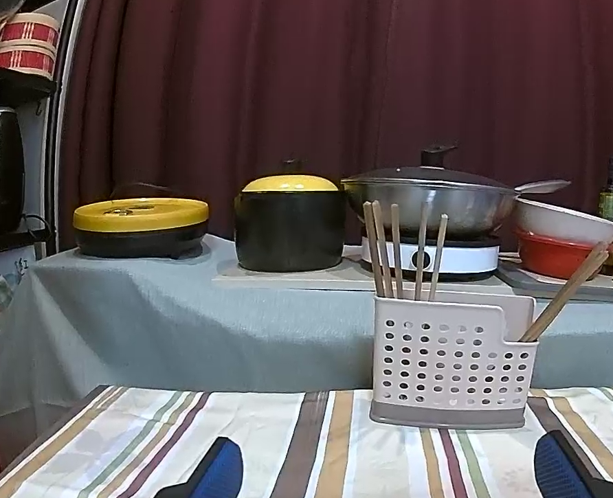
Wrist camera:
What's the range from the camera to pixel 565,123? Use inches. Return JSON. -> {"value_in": 39.1}
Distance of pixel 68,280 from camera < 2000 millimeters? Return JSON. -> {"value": true}
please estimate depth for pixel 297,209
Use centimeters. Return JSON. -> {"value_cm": 73.1}
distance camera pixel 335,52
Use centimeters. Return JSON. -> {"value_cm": 107.8}
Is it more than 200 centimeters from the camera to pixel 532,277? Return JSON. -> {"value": false}
